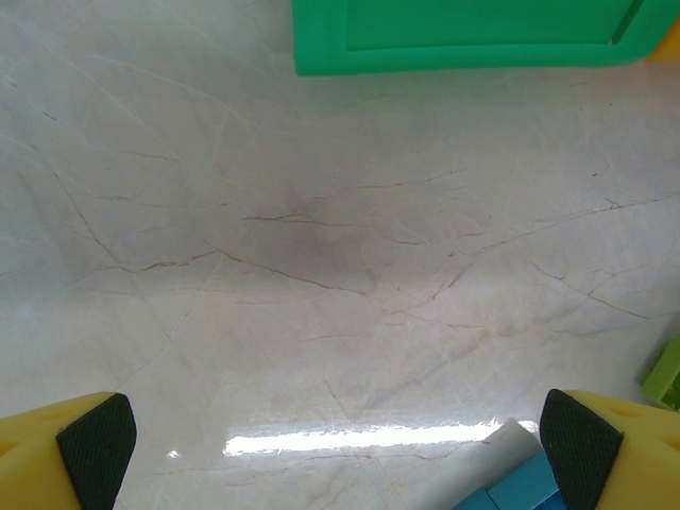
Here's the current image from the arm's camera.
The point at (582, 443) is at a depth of 7.9 cm.
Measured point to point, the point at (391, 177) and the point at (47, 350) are 14.5 cm apart.
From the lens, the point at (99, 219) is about 15.3 cm away.
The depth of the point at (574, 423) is 8.1 cm.
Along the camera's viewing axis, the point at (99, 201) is 15.2 cm out.
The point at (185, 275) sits 15.7 cm from the camera.
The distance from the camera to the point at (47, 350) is 15.4 cm.
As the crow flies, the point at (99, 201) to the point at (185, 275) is 4.1 cm.
